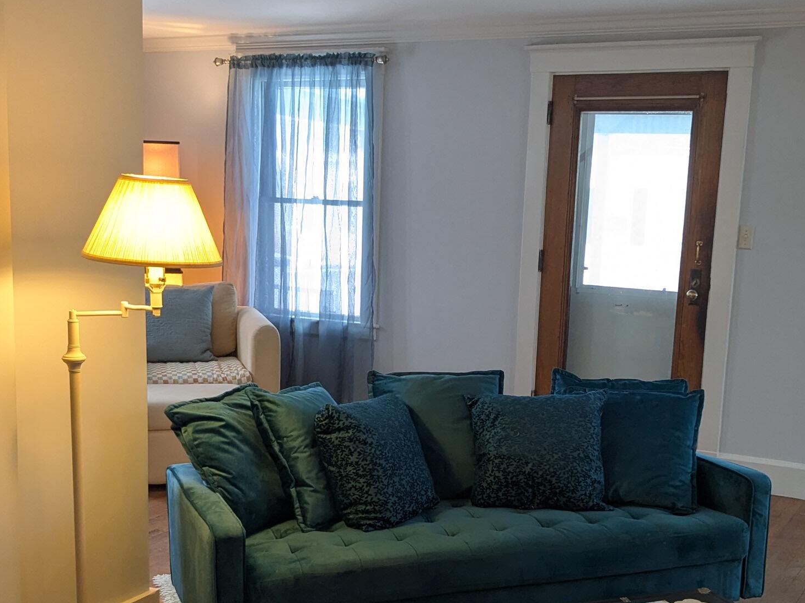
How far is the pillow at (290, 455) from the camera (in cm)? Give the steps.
Edges: (293, 386), (315, 529)
Real size ≈ 40.3 cm
Size in the image = √((315 - 293)² + (529 - 386)²) = 145 px
Focal length ≈ 1100 px
Distance from the camera = focal length × real size / size in the image = 1100 × 40.3 / 145 = 305.7 cm
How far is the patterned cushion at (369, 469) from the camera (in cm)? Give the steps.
Edges: (355, 401), (394, 526)
Real size ≈ 37.3 cm
Size in the image = √((394 - 355)² + (526 - 401)²) = 131 px
Distance from the camera = focal length × real size / size in the image = 1100 × 37.3 / 131 = 313.2 cm
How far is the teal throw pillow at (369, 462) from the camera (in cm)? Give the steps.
Edges: (354, 401), (394, 527)
Real size ≈ 37.4 cm
Size in the image = √((394 - 354)² + (527 - 401)²) = 132 px
Distance from the camera = focal length × real size / size in the image = 1100 × 37.4 / 132 = 311.7 cm
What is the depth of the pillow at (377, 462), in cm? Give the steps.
Edges: (355, 401), (394, 526)
Real size ≈ 37.3 cm
Size in the image = √((394 - 355)² + (526 - 401)²) = 131 px
Distance from the camera = focal length × real size / size in the image = 1100 × 37.3 / 131 = 313.2 cm
